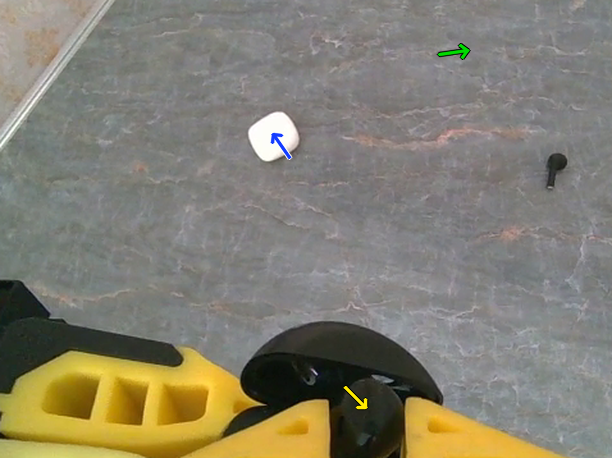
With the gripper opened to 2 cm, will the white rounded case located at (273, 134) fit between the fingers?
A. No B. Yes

A

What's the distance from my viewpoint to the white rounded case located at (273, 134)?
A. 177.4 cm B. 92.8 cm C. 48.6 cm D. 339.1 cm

C

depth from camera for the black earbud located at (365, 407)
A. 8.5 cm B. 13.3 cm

A

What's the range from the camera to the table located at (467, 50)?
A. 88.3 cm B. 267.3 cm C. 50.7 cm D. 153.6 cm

C

